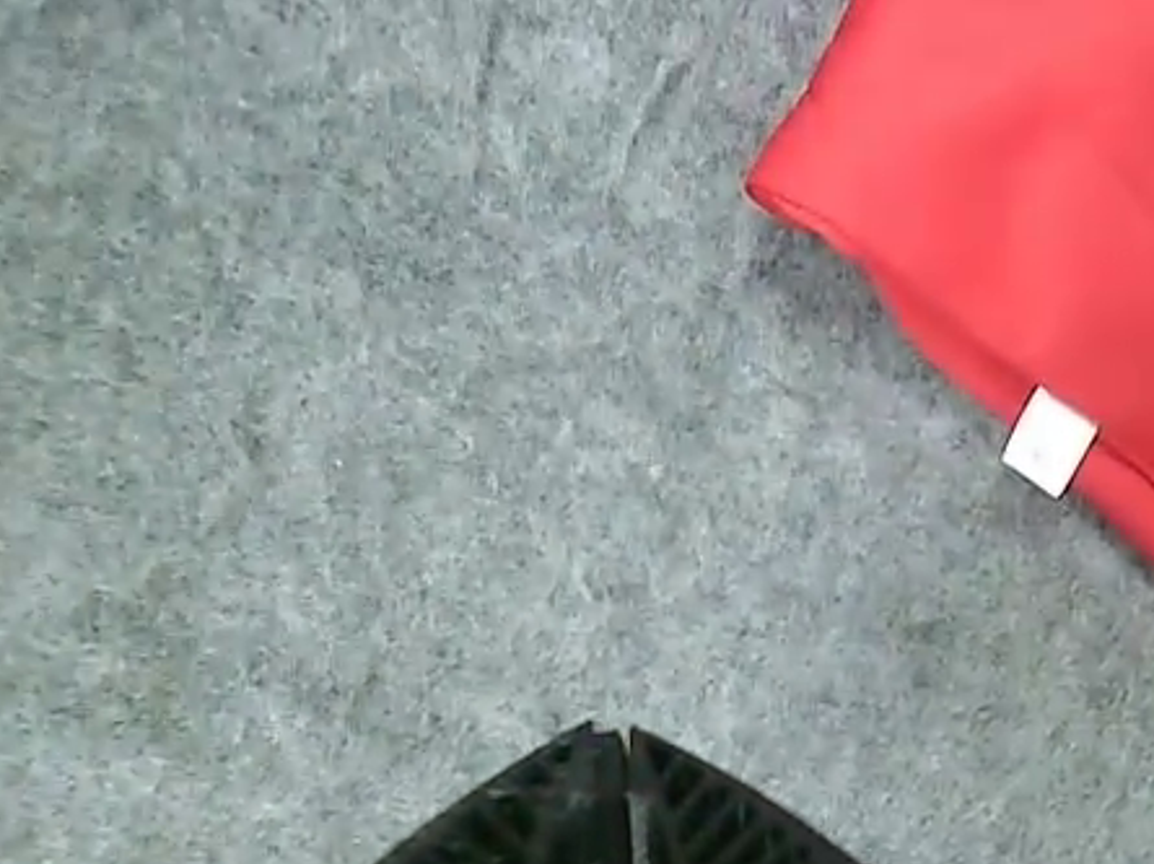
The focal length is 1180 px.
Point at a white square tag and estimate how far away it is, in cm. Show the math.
Position in the image: (1046, 447)
Edge pixels: (1027, 475), (1070, 407)
Apparent size = sqrt((1070 - 1027)^2 + (475 - 407)^2) = 80 px
Physical size ≈ 1.5 cm
Distance = focal length * physical size / apparent size = 1180 * 1.5 / 80 = 22.1 cm
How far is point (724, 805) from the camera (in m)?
0.120
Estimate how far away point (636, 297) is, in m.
0.211
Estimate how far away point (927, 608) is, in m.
0.233
